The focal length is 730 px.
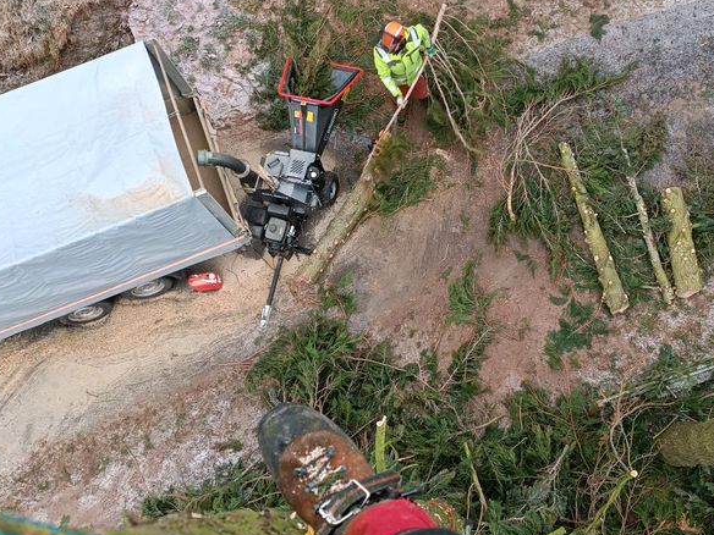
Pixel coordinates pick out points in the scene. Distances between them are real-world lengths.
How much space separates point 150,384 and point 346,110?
12.2 feet

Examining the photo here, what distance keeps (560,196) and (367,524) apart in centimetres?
484

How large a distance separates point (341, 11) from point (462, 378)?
455 cm

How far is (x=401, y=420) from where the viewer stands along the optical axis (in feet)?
24.2

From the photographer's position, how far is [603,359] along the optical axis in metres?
7.29

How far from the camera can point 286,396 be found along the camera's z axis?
7.53m

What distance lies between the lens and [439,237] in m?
8.05

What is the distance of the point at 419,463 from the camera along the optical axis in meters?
7.01

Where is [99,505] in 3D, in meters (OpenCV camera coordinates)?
(-2.62, 2.45, 7.74)

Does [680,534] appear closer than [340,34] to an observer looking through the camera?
Yes

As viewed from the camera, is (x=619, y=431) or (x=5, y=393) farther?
(x=5, y=393)

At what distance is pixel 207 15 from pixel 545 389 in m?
5.81

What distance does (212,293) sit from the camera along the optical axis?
8297 mm

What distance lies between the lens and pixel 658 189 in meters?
7.67

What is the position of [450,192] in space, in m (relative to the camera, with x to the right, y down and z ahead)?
(1.05, -0.84, 8.14)

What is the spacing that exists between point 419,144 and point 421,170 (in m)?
0.42

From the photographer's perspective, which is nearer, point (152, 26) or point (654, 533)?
point (654, 533)

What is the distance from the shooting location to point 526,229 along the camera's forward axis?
7.68 metres

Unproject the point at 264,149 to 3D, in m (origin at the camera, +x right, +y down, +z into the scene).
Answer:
(-1.05, -1.36, 8.71)

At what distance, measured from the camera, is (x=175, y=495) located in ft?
24.6

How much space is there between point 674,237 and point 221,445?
517cm
